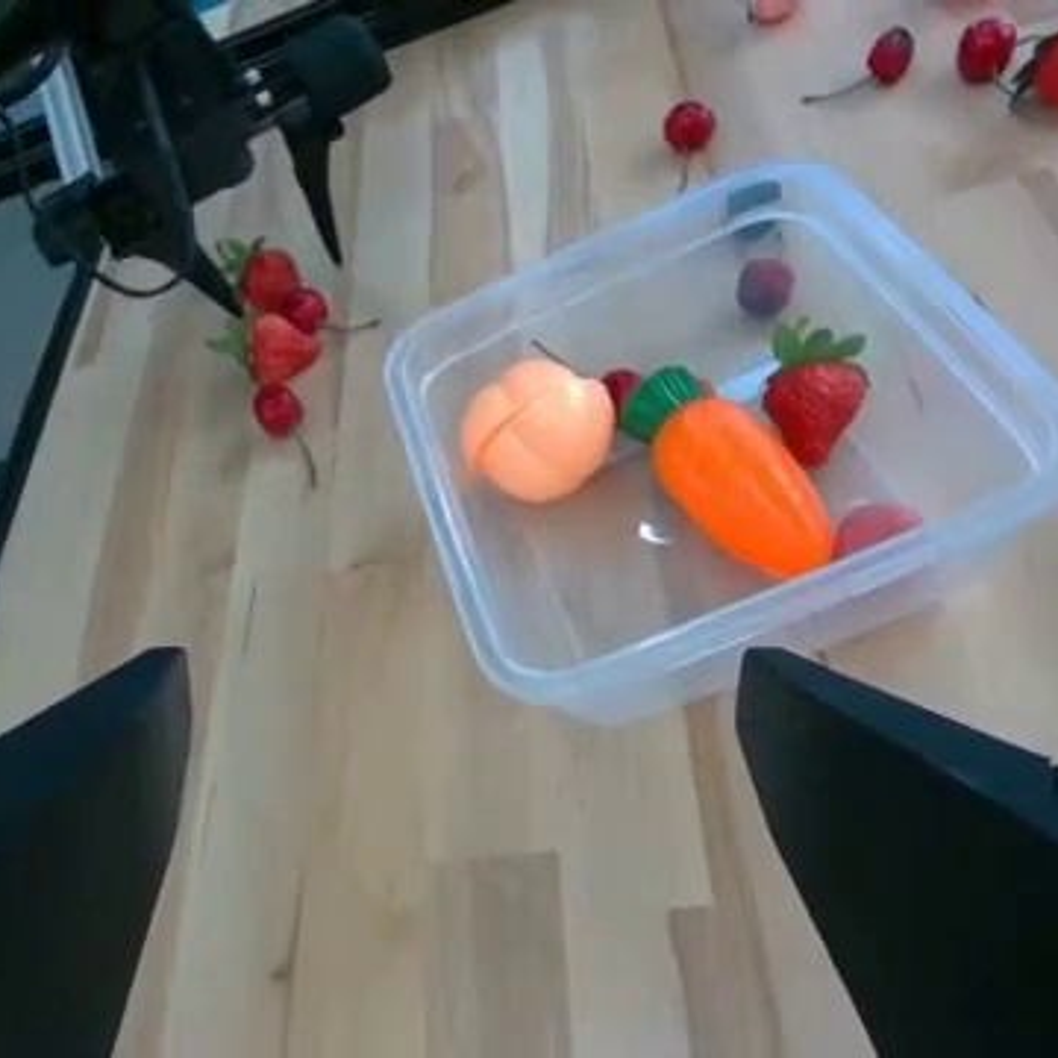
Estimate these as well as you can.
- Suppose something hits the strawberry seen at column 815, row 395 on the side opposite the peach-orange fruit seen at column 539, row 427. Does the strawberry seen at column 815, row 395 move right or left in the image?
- Left.
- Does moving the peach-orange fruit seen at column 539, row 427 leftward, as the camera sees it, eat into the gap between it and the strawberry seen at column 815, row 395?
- No.
